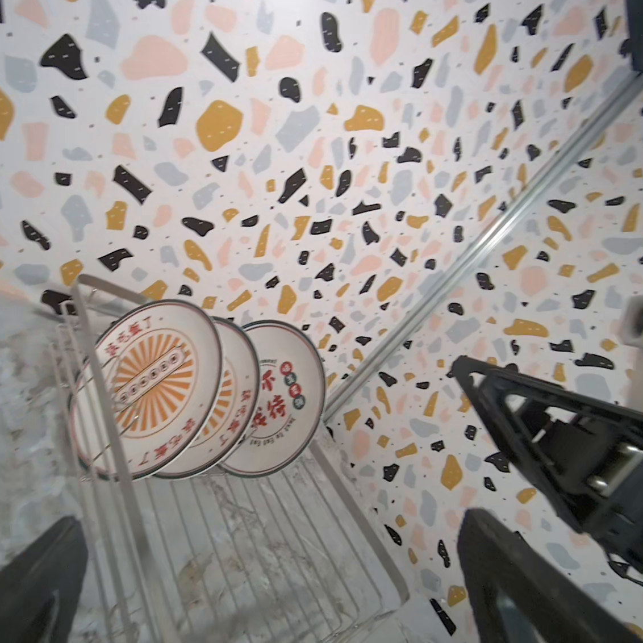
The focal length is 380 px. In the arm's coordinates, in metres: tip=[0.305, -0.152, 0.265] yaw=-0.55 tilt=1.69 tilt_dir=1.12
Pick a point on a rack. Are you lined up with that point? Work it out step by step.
Rack: pixel (222, 556)
Going straight down, the gripper lands: below the image
Gap right in the image ~ 0.144 m
Gap up in the image ~ 0.261 m
Image right, in the arm's axes = (cos(yaw), sin(yaw)) = (cos(-0.55), sin(-0.55)) = (0.853, -0.523)
Image up, in the arm's axes = (-sin(yaw), cos(yaw)) = (0.523, 0.853)
Move = gap right * image right + gap up * image up = 0.144 * (0.853, -0.523) + 0.261 * (0.523, 0.853) = (0.259, 0.147) m
New position = tip + move = (0.305, -0.152) + (0.259, 0.147) = (0.564, -0.005) m
Distance to move = sqrt(0.259**2 + 0.147**2) = 0.298 m
Lined up (within 0.02 m)? 0.298 >= 0.02, so no
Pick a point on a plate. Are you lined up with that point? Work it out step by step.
Plate: pixel (291, 367)
Going straight down, the gripper lands: below the image
Gap right in the image ~ 0.112 m
Gap up in the image ~ 0.403 m
Image right, in the arm's axes = (cos(yaw), sin(yaw)) = (cos(-0.55), sin(-0.55)) = (0.853, -0.523)
Image up, in the arm's axes = (-sin(yaw), cos(yaw)) = (0.523, 0.853)
Move = gap right * image right + gap up * image up = 0.112 * (0.853, -0.523) + 0.403 * (0.523, 0.853) = (0.306, 0.285) m
New position = tip + move = (0.305, -0.152) + (0.306, 0.285) = (0.611, 0.133) m
Distance to move = sqrt(0.306**2 + 0.285**2) = 0.418 m
Lined up (within 0.02 m)? 0.418 >= 0.02, so no
